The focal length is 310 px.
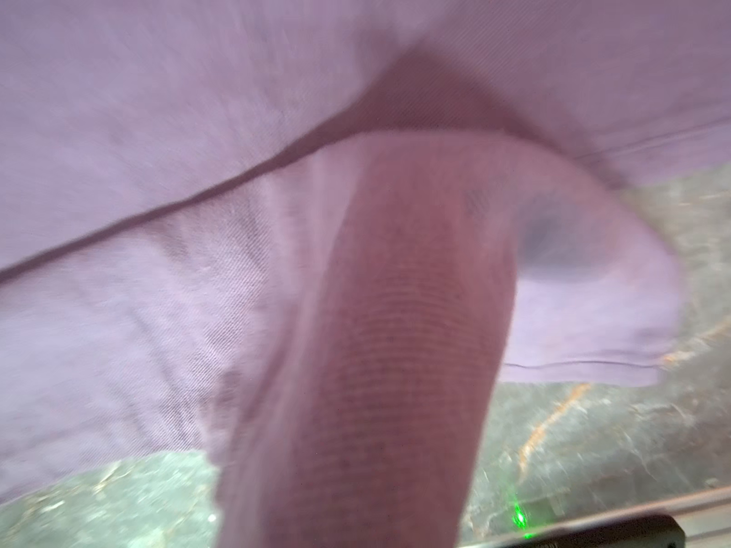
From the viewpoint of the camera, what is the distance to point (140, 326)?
6.77 inches

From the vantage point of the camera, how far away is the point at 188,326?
0.559 feet

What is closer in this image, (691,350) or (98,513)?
(691,350)

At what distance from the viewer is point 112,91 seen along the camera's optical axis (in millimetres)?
137

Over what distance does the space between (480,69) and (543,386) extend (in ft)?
0.539

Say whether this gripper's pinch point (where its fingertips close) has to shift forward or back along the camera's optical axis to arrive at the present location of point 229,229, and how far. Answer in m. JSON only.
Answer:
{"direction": "forward", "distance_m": 0.057}

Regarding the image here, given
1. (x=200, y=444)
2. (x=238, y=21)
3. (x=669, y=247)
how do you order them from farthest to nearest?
(x=200, y=444) > (x=669, y=247) > (x=238, y=21)

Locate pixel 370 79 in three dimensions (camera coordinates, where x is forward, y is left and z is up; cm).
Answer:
(13.2, -0.3, 7.9)

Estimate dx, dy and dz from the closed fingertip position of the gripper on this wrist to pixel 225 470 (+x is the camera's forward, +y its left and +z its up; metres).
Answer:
(0.108, 0.092, -0.068)

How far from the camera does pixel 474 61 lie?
0.128 m

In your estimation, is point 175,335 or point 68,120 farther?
point 175,335

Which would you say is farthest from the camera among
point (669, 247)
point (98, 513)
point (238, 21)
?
point (98, 513)

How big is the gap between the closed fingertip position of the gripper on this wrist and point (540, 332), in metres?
0.113

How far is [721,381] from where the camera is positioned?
176 millimetres

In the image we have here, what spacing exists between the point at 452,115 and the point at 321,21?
65mm

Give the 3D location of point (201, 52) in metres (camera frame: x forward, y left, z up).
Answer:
(0.131, 0.068, 0.087)

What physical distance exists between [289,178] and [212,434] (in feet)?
0.504

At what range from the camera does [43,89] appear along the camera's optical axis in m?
0.138

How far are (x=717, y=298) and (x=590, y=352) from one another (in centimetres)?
7.2

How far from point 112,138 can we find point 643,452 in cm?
34.3

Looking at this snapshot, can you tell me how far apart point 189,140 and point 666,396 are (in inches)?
11.57

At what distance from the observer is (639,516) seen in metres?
0.224

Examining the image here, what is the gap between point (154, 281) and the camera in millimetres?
163

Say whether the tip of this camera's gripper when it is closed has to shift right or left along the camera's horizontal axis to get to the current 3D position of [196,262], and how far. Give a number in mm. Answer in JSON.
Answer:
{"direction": "left", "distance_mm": 87}

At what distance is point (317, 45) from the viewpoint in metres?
0.129

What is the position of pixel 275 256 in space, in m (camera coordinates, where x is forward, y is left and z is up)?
(0.155, 0.044, 0.008)

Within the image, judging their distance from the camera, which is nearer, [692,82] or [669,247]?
[692,82]
